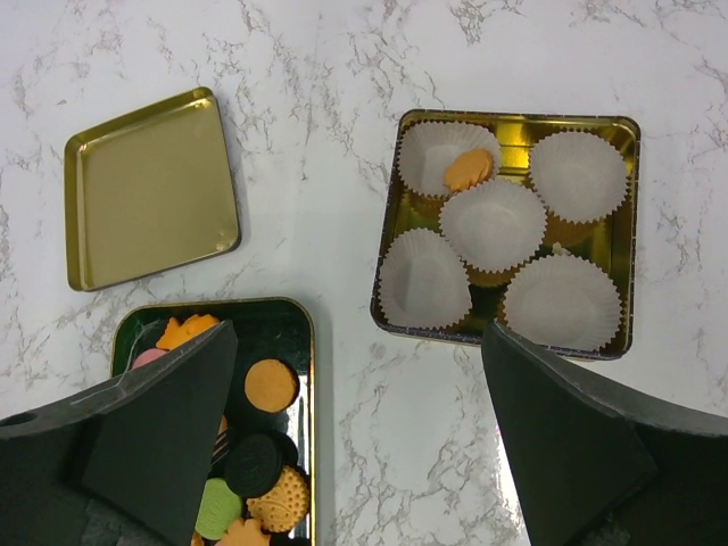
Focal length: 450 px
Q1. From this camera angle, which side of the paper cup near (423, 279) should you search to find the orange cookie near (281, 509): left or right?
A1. Left

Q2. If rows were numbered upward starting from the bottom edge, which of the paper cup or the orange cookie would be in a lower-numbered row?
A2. The orange cookie

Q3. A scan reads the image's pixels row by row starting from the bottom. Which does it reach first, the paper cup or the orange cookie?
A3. The orange cookie

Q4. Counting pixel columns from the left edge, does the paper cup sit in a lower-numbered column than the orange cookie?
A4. No

